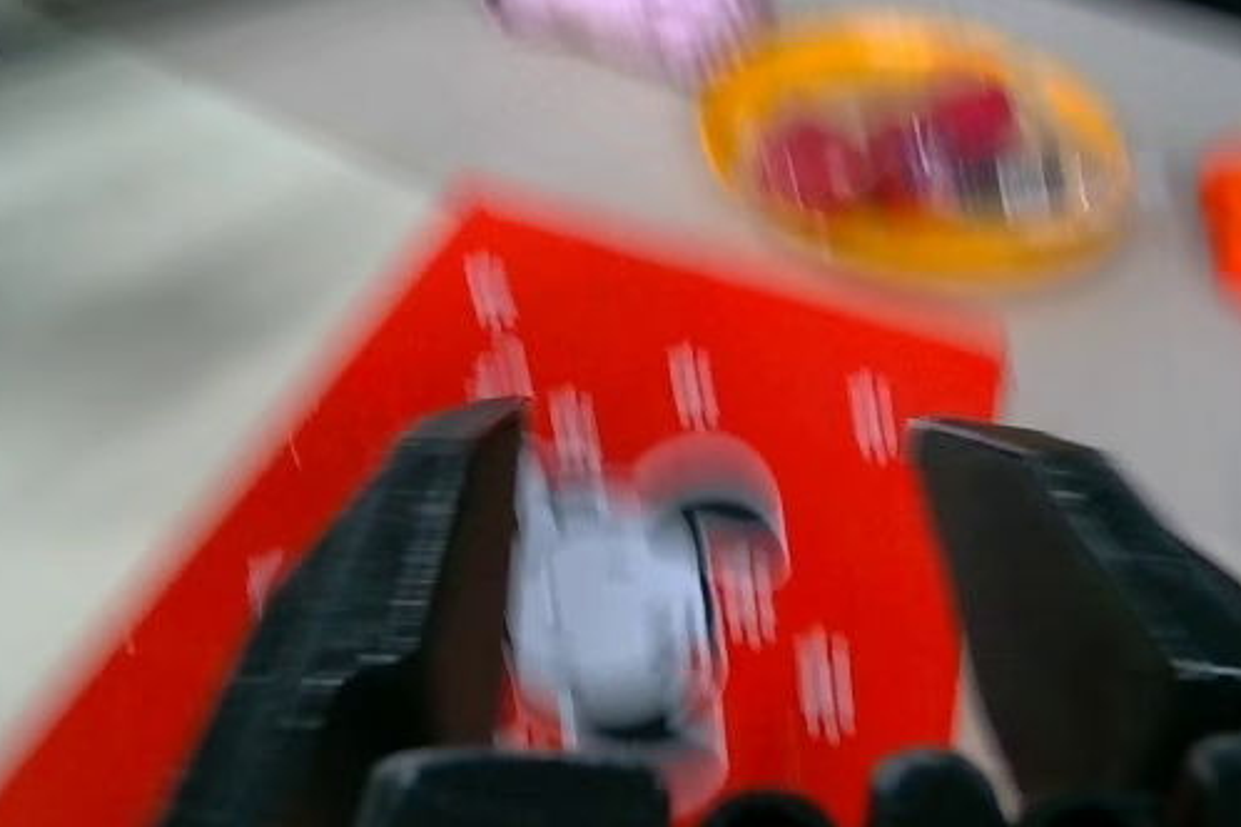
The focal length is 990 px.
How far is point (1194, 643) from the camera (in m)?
0.063
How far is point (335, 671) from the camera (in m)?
0.061
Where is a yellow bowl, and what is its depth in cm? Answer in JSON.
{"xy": [828, 61], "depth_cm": 46.5}
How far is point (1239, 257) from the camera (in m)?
0.385
